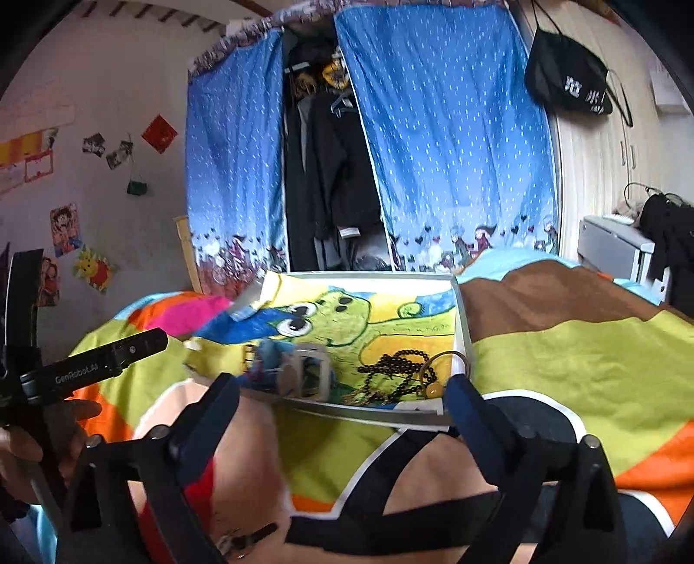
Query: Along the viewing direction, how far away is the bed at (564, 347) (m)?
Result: Maybe 0.237 m.
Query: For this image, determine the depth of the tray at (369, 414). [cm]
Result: Roughly 22.9 cm.
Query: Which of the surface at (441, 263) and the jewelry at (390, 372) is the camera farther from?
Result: The surface at (441, 263) lies farther out.
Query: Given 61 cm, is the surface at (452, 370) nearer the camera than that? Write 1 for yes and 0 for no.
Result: 1
